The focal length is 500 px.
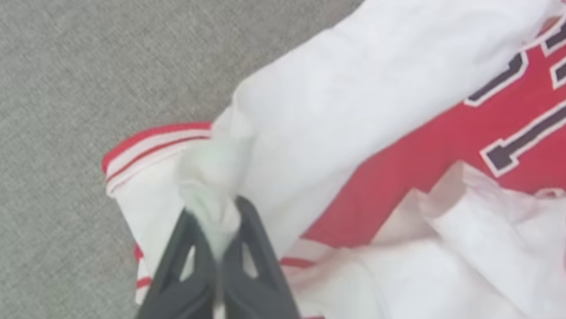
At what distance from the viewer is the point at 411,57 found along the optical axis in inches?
6.54

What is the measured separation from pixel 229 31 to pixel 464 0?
0.108 m

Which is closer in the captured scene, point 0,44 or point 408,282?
point 408,282

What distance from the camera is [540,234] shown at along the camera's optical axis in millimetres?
195

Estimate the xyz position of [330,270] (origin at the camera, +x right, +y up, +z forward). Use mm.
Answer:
(18, -42, 188)

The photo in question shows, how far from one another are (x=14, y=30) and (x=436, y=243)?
214mm

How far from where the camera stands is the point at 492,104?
0.225 meters

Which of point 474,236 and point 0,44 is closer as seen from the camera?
point 474,236

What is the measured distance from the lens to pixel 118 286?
0.671 ft

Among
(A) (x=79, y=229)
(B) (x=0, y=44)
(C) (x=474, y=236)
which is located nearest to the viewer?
(C) (x=474, y=236)

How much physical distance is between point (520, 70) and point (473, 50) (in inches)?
3.06

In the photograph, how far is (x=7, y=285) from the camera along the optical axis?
203 mm

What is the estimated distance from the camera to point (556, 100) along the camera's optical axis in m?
0.228

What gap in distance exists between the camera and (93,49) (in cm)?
22.9

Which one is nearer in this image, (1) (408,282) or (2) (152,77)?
(1) (408,282)

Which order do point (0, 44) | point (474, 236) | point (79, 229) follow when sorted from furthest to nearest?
1. point (0, 44)
2. point (79, 229)
3. point (474, 236)

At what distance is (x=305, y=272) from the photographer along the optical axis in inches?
7.67

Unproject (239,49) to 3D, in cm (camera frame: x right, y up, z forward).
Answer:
(-2.0, 5.0, 22.9)

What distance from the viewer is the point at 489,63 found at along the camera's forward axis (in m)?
0.168

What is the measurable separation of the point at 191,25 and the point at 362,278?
137 millimetres

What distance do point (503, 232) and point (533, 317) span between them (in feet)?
0.118

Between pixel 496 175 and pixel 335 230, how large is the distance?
7.4 centimetres

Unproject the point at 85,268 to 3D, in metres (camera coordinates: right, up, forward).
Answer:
(-0.085, -0.047, 0.206)
